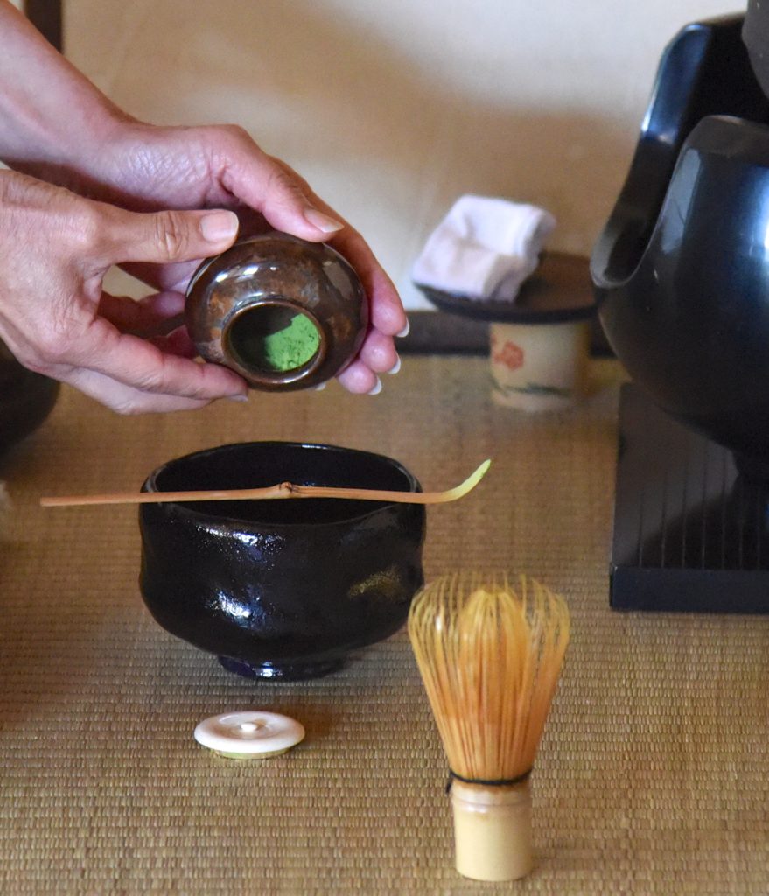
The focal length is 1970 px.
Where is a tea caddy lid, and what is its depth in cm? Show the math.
Pixel: (249, 734)
Endpoints: (194, 734), (304, 734)
Size in pixels = 304 - 194 = 110 px
True size ≈ 4.3 cm
Depth = focal length * true size / size in pixels = 1970 * 4.3 / 110 = 77.0 cm
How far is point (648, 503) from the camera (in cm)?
93.4
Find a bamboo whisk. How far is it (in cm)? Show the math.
Pixel: (489, 704)
Endpoints: (486, 577), (495, 879)
Size in pixels = sqrt((495 - 486)^2 + (879 - 577)^2) = 302 px
True size ≈ 10.4 cm
Depth = focal length * true size / size in pixels = 1970 * 10.4 / 302 = 67.8 cm
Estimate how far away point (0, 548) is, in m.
0.932
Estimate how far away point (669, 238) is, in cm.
86.8
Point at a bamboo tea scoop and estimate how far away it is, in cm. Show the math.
Pixel: (277, 493)
Endpoints: (40, 500), (481, 479)
Size in pixels = sqrt((481 - 40)^2 + (500 - 479)^2) = 441 px
True size ≈ 17.3 cm
Depth = focal length * true size / size in pixels = 1970 * 17.3 / 441 = 77.3 cm
